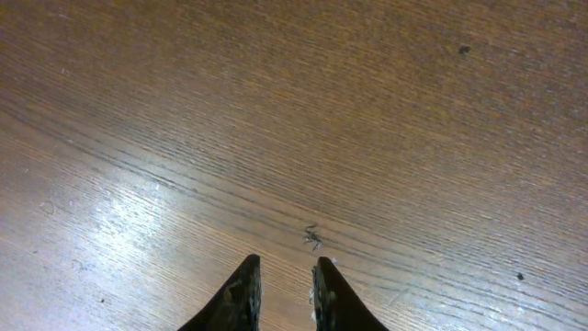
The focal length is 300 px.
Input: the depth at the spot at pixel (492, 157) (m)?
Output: 0.150 meters.
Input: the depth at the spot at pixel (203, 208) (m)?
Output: 0.195 meters.
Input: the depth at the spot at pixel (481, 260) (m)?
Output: 0.163 meters.
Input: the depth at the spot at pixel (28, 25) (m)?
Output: 0.193 meters.
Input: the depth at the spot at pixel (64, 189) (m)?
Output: 0.218 meters.
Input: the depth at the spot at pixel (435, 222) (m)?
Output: 0.163 meters.
